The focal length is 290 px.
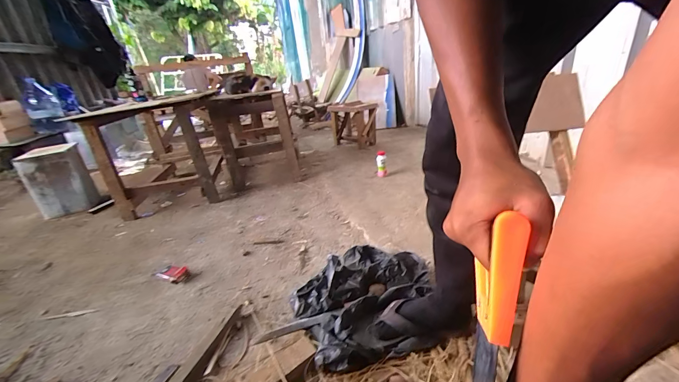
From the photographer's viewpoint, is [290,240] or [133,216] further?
[133,216]

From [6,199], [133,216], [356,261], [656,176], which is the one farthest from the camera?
[6,199]

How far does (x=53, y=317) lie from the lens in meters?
0.91

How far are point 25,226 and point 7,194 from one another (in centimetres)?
66.4

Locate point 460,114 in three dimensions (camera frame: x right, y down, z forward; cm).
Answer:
(12.2, -7.8, 29.6)

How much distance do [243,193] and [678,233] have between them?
175.3cm

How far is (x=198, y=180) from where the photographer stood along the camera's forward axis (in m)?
1.63

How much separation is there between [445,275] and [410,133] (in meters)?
1.80

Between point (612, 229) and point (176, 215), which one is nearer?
point (612, 229)

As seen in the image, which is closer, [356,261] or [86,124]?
[356,261]

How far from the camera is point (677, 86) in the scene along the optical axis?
11.0 cm

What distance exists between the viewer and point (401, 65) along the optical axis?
2.58m

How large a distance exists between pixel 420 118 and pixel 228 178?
166.0 cm

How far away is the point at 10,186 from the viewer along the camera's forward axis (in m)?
1.98

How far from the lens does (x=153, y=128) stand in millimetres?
2200

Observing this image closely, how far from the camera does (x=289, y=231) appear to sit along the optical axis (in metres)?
1.25

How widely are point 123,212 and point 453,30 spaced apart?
176.2cm

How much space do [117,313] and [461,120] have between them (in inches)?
43.34

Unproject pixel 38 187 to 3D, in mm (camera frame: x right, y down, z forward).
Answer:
(-1639, -20, 1595)

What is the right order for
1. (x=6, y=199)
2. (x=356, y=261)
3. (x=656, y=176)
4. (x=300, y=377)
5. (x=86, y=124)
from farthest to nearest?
1. (x=6, y=199)
2. (x=86, y=124)
3. (x=356, y=261)
4. (x=300, y=377)
5. (x=656, y=176)

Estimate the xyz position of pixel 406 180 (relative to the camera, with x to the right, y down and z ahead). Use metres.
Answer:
(0.354, -0.053, 1.557)

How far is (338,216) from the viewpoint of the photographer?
4.332 feet

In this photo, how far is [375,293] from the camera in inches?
30.50
